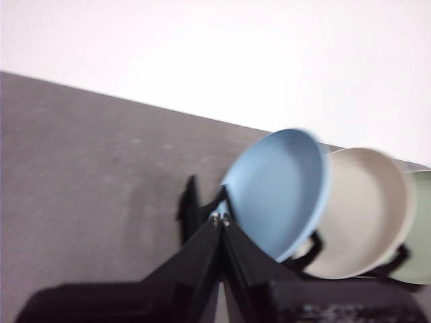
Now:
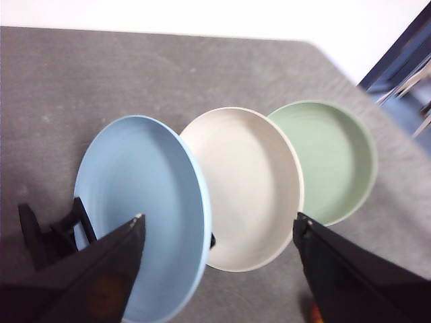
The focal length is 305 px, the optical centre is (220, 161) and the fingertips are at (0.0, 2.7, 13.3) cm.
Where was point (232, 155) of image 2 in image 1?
[351, 188]
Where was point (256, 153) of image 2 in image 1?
[371, 189]
